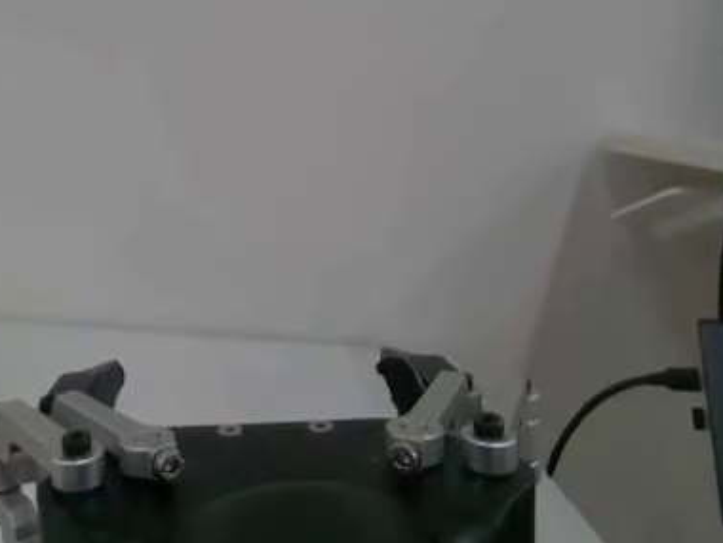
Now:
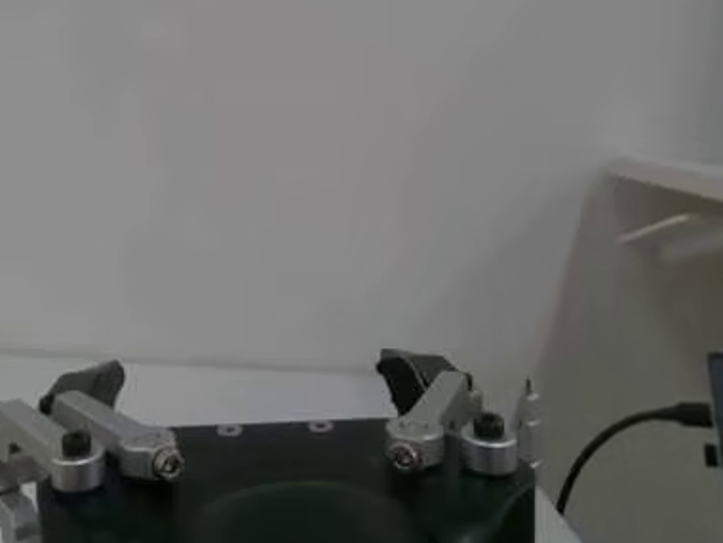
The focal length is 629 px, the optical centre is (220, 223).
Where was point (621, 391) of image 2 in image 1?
[609, 365]
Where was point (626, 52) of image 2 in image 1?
[625, 26]
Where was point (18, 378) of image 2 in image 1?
[10, 339]
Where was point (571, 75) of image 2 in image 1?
[570, 48]
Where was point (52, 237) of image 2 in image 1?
[46, 200]
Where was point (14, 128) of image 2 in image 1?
[10, 88]
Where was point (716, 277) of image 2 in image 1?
[706, 250]
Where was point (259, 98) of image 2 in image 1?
[258, 63]
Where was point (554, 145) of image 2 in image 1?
[551, 119]
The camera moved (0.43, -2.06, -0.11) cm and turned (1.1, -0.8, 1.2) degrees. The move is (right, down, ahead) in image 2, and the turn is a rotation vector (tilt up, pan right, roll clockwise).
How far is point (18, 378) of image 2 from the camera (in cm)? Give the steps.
Same point in image 1: (10, 339)
Lens distortion: small
Corrected for the turn = (10, 339) rotated by (-1.1, 0.8, -1.2) degrees = (22, 355)
Parallax in y = 355 - 378 = -23 px
Pixels from centre = 355 - 223 = 132 px
Depth = (focal length * move down - pixels from centre * move ahead) / parallax = (629 * (-2.06) - 132 * (-0.11)) / (-23) = (-1295.74 - (-14.52)) / (-23) = -1281.22 / (-23) = 55.7 cm
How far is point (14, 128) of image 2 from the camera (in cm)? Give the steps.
Same point in image 1: (10, 88)
Lens distortion: small
Corrected for the turn = (10, 88) rotated by (-1.1, 0.8, -1.2) degrees = (18, 105)
Parallax in y = 105 - 128 = -23 px
Pixels from centre = 105 - 223 = -118 px
Depth = (focal length * move down - pixels from centre * move ahead) / parallax = (629 * (-2.06) - (-118) * (-0.11)) / (-23) = (-1295.74 - 12.98) / (-23) = -1308.72 / (-23) = 56.9 cm
